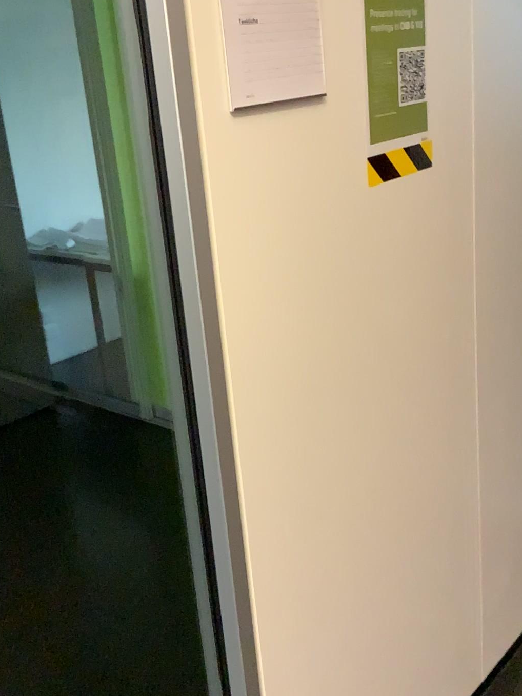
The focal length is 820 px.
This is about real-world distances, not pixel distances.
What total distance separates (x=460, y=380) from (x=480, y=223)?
1.10ft

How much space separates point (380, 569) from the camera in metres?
1.61

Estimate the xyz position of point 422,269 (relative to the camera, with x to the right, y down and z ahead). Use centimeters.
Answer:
(31, -15, 157)

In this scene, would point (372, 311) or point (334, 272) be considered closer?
point (334, 272)

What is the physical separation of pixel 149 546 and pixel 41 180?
8.38 feet

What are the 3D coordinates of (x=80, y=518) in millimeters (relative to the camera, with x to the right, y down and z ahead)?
(-670, 634, 3061)

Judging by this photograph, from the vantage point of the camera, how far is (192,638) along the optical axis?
2.38m

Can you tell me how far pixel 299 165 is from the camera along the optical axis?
123 centimetres

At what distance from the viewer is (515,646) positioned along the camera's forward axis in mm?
2220

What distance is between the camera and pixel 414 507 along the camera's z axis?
1679mm

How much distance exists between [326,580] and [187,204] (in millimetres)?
739

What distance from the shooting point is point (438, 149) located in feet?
5.08

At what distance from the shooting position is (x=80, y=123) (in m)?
4.30

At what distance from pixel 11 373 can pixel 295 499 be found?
293 cm

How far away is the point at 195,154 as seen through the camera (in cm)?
106

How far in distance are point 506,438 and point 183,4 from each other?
4.45 feet

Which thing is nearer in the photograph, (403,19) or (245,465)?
(245,465)

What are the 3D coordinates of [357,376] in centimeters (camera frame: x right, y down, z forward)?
(17, 5, 144)

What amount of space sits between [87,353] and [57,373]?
0.19 metres

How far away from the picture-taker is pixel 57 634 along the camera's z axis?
2.45 m

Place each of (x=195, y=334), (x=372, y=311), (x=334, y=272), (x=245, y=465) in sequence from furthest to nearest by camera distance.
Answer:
(x=372, y=311) → (x=334, y=272) → (x=245, y=465) → (x=195, y=334)

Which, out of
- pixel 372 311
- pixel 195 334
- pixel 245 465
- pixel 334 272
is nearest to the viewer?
pixel 195 334
